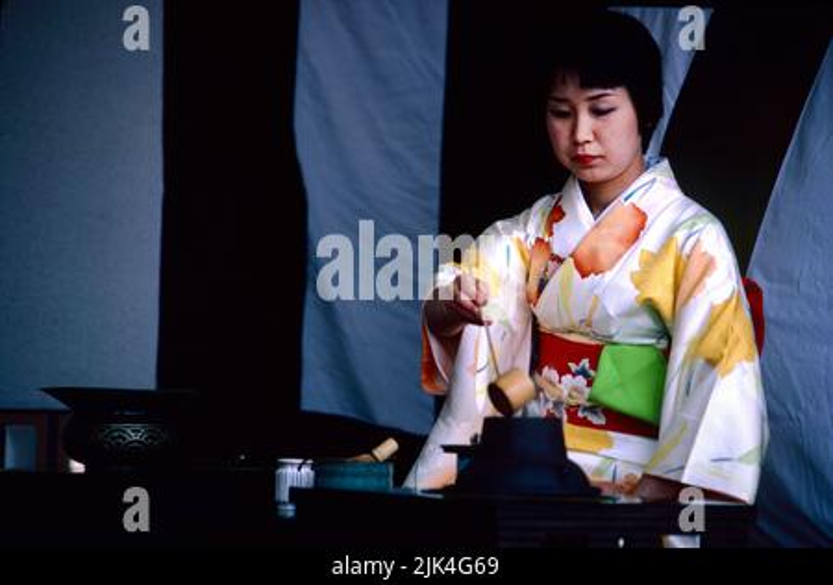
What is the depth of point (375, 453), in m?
8.81
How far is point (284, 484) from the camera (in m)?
9.30
